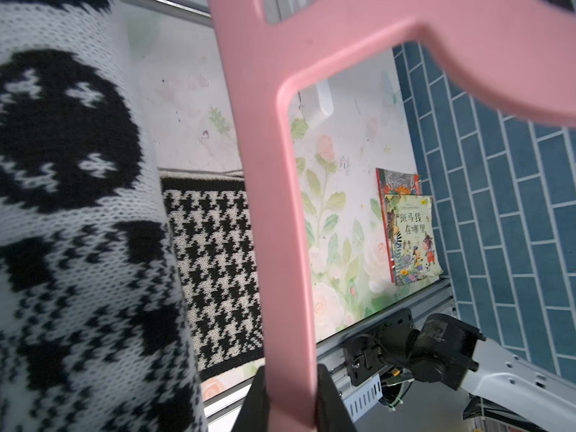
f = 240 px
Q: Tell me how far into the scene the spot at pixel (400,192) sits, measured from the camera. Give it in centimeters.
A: Roughly 56.0 cm from the viewpoint.
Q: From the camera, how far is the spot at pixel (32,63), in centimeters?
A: The camera is 10.6 cm from the spot at pixel (32,63).
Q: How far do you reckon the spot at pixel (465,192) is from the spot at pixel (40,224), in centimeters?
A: About 72.0 cm apart.
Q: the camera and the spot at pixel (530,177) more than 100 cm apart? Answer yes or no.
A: No
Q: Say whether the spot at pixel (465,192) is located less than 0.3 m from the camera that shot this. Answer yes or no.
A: No
